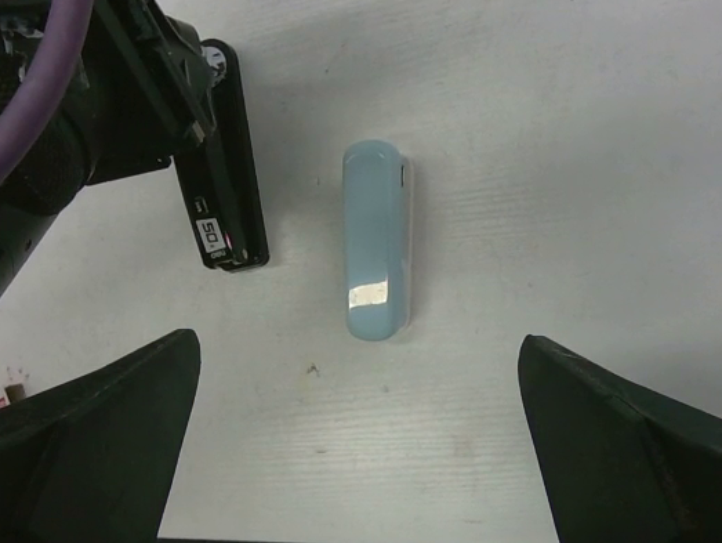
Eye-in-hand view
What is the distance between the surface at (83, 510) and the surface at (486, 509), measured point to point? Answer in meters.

Approx. 0.261 meters

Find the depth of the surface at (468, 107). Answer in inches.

Approx. 12.1 inches

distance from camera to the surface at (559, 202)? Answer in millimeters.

Approx. 293 millimeters

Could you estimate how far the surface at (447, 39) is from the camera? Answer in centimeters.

Approx. 31.3 centimeters

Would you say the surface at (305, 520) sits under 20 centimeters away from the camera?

No

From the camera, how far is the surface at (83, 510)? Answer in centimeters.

Approx. 8.8 centimeters

